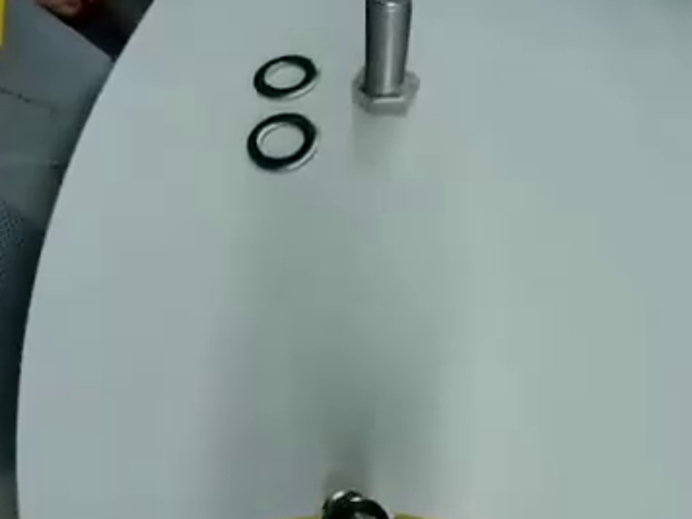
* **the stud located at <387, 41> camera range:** 17 centimetres
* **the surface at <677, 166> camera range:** 20 centimetres
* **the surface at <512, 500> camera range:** 14 centimetres
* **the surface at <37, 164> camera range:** 21 centimetres
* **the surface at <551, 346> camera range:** 16 centimetres
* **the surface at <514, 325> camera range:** 17 centimetres
